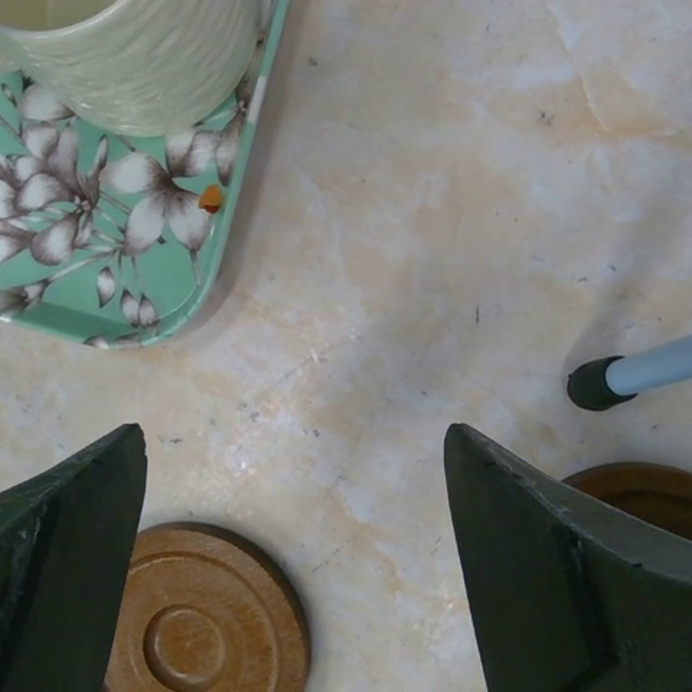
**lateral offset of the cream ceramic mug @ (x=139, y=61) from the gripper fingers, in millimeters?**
Left 54 millimeters

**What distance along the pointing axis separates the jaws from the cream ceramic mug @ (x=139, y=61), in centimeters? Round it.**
About 13 centimeters

